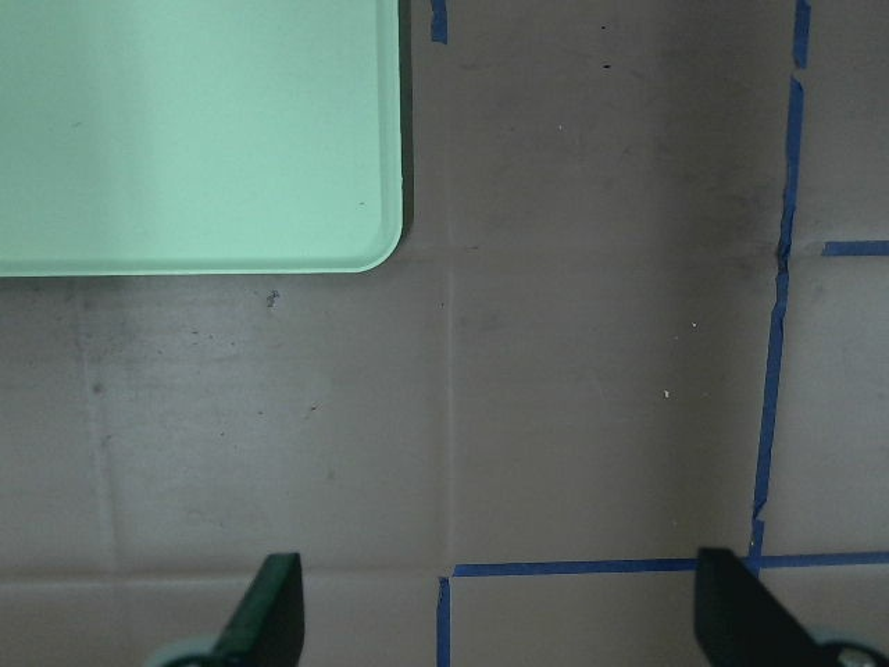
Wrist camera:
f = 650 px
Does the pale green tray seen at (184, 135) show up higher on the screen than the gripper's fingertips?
Yes
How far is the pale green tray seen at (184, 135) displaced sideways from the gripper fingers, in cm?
Left by 18.2 centimeters
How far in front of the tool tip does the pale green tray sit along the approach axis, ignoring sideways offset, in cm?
About 26.6 centimeters
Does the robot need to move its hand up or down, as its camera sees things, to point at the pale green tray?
Up
